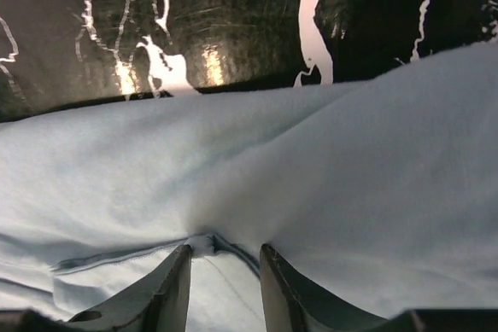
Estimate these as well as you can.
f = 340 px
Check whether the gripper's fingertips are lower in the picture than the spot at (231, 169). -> yes
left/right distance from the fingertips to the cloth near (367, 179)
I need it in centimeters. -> right: 4.6
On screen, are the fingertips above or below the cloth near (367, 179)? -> below
